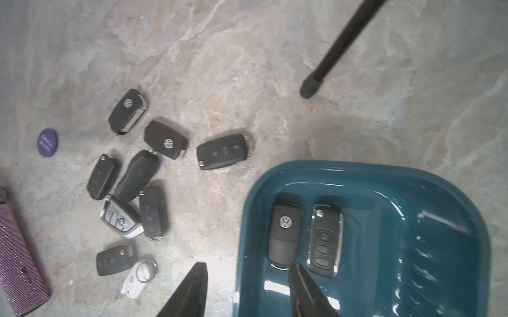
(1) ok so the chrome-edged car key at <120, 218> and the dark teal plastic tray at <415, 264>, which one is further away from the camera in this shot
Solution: The chrome-edged car key, I'd say.
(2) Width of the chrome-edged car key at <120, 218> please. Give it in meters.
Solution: It measures about 0.042 m.
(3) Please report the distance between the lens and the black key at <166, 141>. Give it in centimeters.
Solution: I'd say 24.2 cm.
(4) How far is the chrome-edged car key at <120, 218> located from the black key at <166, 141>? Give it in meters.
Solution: ~0.131 m
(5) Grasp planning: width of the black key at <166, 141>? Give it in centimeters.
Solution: I'd put it at 3.5 cm.
